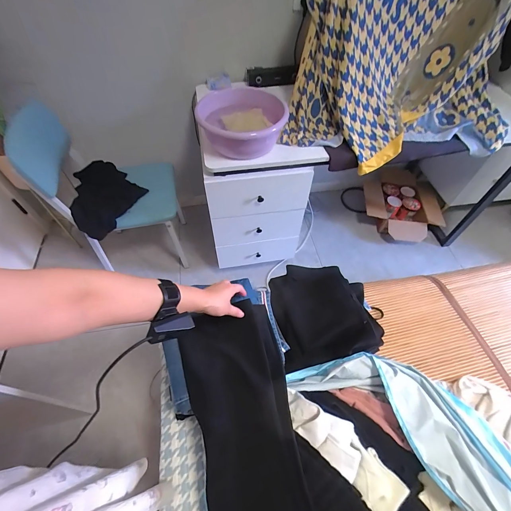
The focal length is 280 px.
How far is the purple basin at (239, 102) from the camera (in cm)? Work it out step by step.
Edges: (194, 114), (289, 114)
True size ≈ 32.3 cm
Size in pixels = 289 − 194 = 95 px
Distance from the camera = focal length × true size / size in pixels = 280 × 32.3 / 95 = 95.2 cm
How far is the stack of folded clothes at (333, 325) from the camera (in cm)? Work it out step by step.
Edges: (288, 265), (312, 366)
True size ≈ 27.3 cm
Size in pixels = √((312 − 288)² + (366 − 265)²) = 104 px
Distance from the camera = focal length × true size / size in pixels = 280 × 27.3 / 104 = 73.5 cm
